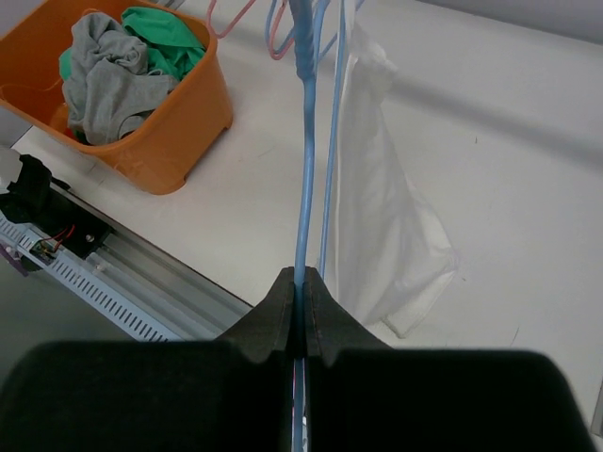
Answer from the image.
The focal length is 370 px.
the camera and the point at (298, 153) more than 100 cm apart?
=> No
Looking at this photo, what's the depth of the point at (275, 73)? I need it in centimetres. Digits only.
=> 73.2
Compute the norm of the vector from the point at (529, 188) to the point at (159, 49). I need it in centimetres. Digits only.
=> 62.9
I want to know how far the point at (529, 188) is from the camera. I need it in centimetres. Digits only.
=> 56.0
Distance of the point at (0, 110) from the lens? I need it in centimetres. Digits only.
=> 75.8
